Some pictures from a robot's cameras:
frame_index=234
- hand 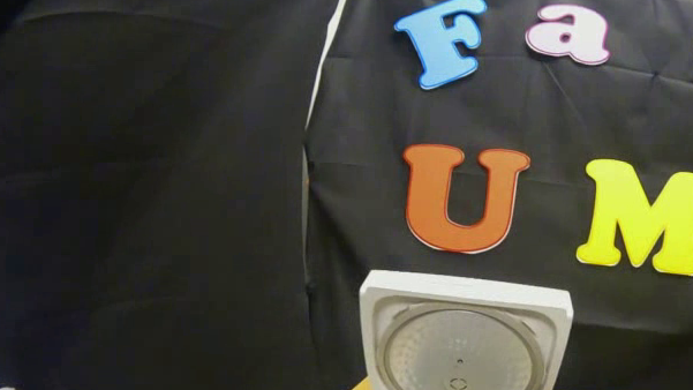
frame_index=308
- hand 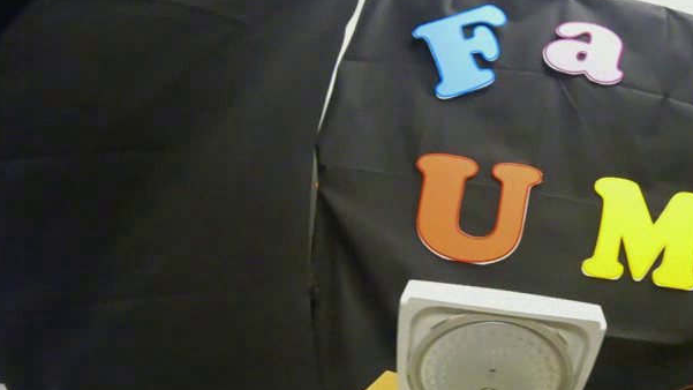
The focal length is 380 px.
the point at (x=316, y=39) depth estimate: 977 millimetres
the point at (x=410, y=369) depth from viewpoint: 376 millimetres
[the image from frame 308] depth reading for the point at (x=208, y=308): 770 millimetres
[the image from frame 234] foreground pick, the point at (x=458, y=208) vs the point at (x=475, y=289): the point at (x=475, y=289)
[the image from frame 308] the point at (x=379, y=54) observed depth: 1046 millimetres
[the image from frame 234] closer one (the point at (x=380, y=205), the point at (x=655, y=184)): the point at (x=655, y=184)
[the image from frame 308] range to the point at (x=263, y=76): 867 millimetres
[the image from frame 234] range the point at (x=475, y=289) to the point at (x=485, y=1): 986 millimetres
